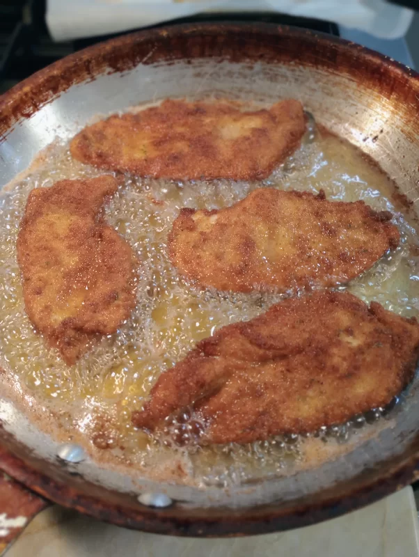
please estimate depth for the metal rivet on pan near (x=154, y=500)
Use centimeters. Format: JSON
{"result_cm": 31.3}
Give me the depth of the breaded chicken cutlet near (x=194, y=141). Use centimeters. Format: JSON
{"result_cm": 43.2}
Range to the spot at pixel (x=82, y=225)? Use centimeters. Format: JSON
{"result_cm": 39.5}
Find the distance between the spot at pixel (x=246, y=102) and the camera. Use centimeters. Format: JSON
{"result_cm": 47.1}
